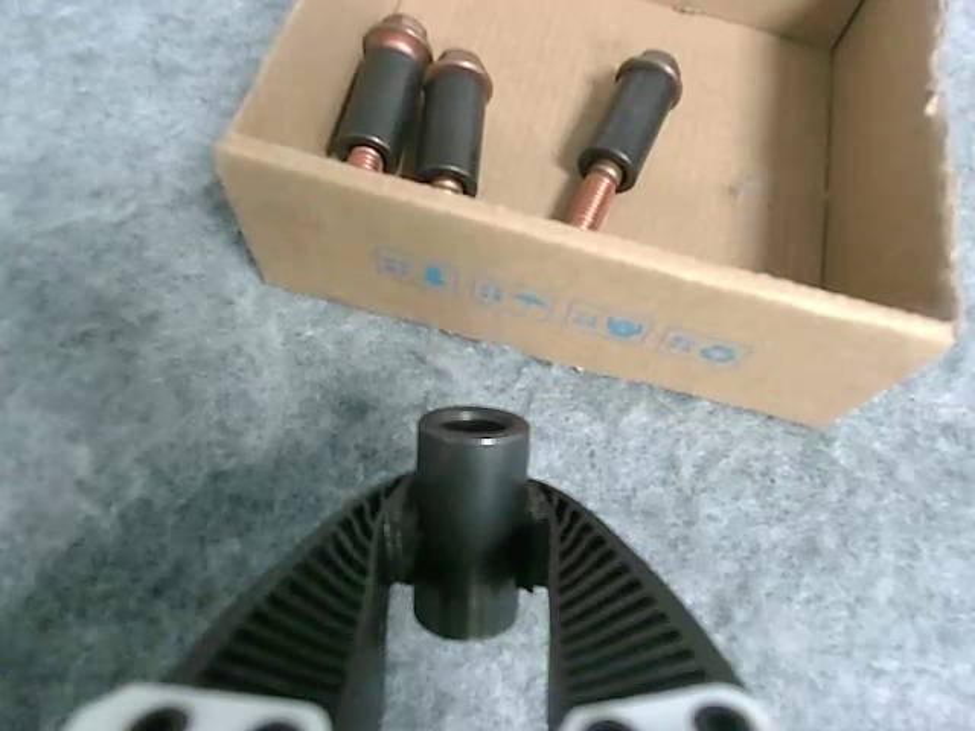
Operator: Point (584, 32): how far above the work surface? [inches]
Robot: 0.0
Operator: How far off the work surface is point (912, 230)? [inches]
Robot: 1.5
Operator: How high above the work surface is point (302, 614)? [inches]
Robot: 2.5
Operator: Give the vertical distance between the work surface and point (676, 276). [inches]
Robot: 1.9
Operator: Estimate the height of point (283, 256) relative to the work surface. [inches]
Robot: 0.7
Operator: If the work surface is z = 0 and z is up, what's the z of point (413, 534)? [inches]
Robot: 1.6
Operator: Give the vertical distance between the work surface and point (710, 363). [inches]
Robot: 0.8
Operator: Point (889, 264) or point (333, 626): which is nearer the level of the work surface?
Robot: point (889, 264)
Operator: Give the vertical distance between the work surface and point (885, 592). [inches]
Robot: 0.0
